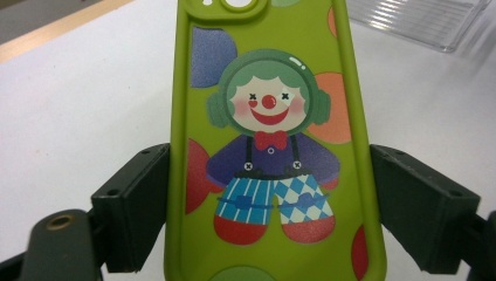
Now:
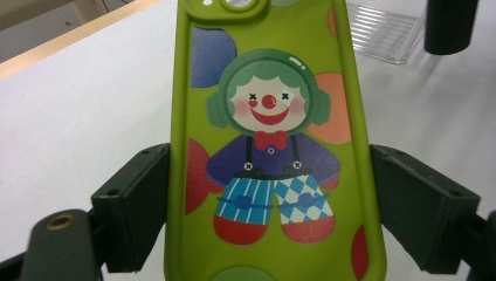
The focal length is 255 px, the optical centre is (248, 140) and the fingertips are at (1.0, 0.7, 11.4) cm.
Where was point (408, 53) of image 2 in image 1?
[459, 41]
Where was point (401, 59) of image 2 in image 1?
[450, 47]
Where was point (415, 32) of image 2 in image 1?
[470, 19]
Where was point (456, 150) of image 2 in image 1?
out of view
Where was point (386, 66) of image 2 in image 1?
[432, 53]
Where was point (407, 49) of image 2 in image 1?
[458, 37]
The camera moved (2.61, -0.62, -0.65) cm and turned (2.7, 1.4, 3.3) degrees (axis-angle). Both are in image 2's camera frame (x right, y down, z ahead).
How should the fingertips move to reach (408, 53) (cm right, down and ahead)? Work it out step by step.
Same point in image 1: (459, 41)
Lens distortion: small
Without the rotation = (459, 41) rotated by (-2.7, -1.4, -3.3) degrees = (440, 45)
Disparity in x = 440 - 408 = 32 px
Pixels from centre = 440 - 248 = 192 px
Depth = (focal length * move right - pixels from centre * move ahead) / disparity = (255 * 2.61 - 192 * (-0.65)) / 32 = (665.55 - (-124.8)) / 32 = 790.35 / 32 = 24.7 cm
Right of the camera ≈ 15.7 cm
Down from the camera ≈ -8.6 cm
Offset = (right, down, depth) - fingertips = (15.7, -8.6, 24.7) - (1.0, 0.7, 11.4) = (14.7, -9.3, 13.3) cm
If I closed now, would that point be between the fingertips? no
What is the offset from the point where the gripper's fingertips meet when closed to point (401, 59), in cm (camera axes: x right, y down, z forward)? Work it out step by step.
Same point in image 1: (450, 47)
Lens distortion: small
Without the rotation = (450, 47) rotated by (-2.7, -1.4, -3.3) degrees = (432, 51)
Disparity in x = 432 - 401 = 31 px
Pixels from centre = 432 - 248 = 184 px
Depth = (focal length * move right - pixels from centre * move ahead) / disparity = (255 * 2.61 - 184 * (-0.65)) / 31 = (665.55 - (-119.6)) / 31 = 785.15 / 31 = 25.3 cm
Right of the camera ≈ 15.4 cm
Down from the camera ≈ -8.2 cm
Offset = (right, down, depth) - fingertips = (15.4, -8.2, 25.3) - (1.0, 0.7, 11.4) = (14.4, -8.9, 13.9) cm
If I closed now, would that point be between the fingertips? no
